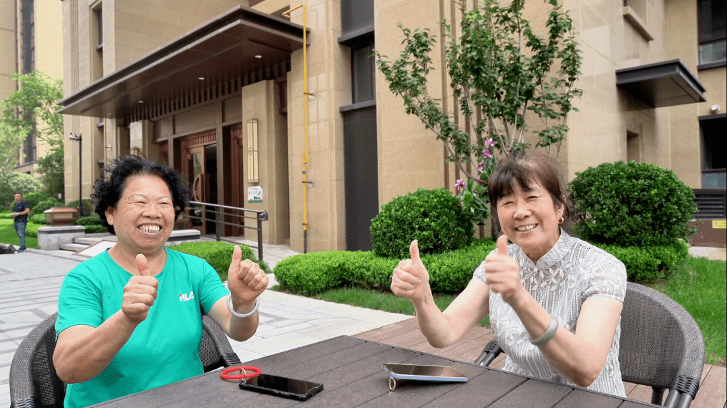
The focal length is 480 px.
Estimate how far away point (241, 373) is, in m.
1.575
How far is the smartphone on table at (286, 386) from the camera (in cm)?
146.1
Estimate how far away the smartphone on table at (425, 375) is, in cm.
150.3
